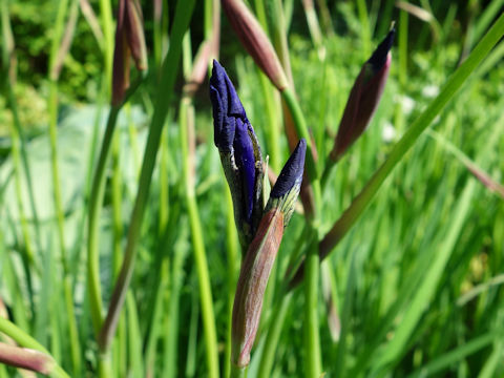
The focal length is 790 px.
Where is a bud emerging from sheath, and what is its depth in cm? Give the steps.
Pixel: (263, 257)
Edge pixels: (233, 362), (300, 140)
Span in pixels = √((300 - 233)² + (362 - 140)²) = 232 px
Physical span ≈ 7.3 cm
Distance from the camera = focal length × physical span / span in pixels = 790 × 7.3 / 232 = 24.9 cm
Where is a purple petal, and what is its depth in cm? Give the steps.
Pixel: (246, 164)
Edge pixels: (239, 119), (249, 221)
Span in pixels = √((249 - 239)² + (221 - 119)²) = 102 px
Physical span ≈ 3.2 cm
Distance from the camera = focal length × physical span / span in pixels = 790 × 3.2 / 102 = 24.8 cm
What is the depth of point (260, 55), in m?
0.30
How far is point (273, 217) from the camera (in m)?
0.24
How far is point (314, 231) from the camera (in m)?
0.31
